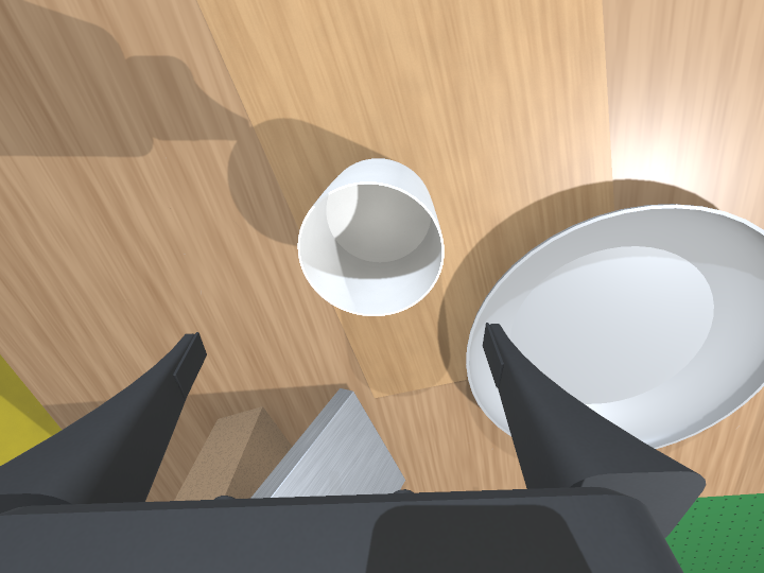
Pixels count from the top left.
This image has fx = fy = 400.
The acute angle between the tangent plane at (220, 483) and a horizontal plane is 90°.
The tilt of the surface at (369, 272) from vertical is 3°.
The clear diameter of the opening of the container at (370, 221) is 3.1 in.
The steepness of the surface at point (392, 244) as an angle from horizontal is 0°.
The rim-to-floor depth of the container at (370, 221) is 2.7 in.
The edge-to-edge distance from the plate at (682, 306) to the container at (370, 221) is 2.1 in.
